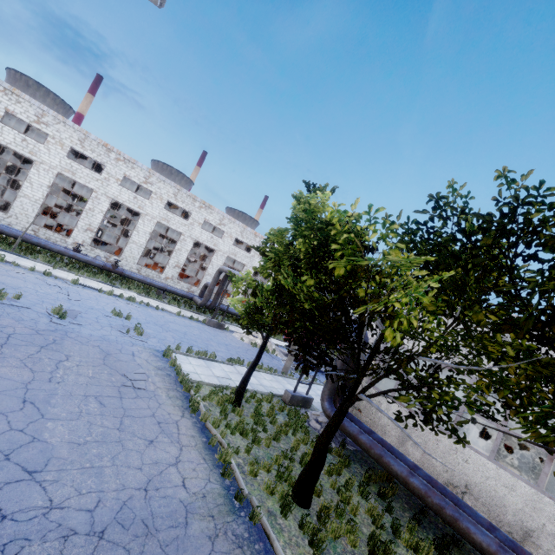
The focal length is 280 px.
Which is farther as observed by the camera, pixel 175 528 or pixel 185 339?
pixel 185 339

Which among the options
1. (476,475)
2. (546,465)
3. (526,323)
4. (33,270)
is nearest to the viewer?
(526,323)

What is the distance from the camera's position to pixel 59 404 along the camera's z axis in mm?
7258

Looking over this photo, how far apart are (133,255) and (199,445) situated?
1013 inches

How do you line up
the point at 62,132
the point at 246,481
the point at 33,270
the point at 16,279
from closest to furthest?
1. the point at 246,481
2. the point at 16,279
3. the point at 33,270
4. the point at 62,132

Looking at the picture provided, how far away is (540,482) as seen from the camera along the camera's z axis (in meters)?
8.68

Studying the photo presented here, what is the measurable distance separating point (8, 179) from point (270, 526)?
4608 centimetres

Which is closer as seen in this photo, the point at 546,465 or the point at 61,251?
the point at 546,465

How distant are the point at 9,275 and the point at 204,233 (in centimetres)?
1952

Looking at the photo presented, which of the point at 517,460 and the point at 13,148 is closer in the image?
the point at 13,148

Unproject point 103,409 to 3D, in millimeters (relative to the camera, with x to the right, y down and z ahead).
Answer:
(-4895, 3723, 7812)

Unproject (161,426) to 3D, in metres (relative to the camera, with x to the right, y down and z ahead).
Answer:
(-3.43, 4.41, 8.23)

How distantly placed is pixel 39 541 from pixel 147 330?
12.4m

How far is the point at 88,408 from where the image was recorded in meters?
7.61

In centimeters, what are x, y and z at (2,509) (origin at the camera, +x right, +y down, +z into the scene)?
(-442, 372, 445)

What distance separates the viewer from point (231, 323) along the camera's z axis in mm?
29625

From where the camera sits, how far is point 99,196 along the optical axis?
87.3 feet

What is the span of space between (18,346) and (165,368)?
5029 mm

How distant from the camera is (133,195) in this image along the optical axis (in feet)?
92.4

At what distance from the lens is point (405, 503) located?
10008 millimetres

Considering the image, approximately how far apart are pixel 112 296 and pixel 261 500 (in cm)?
1777

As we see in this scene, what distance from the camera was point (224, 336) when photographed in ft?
76.2

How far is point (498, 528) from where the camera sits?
8.30 m
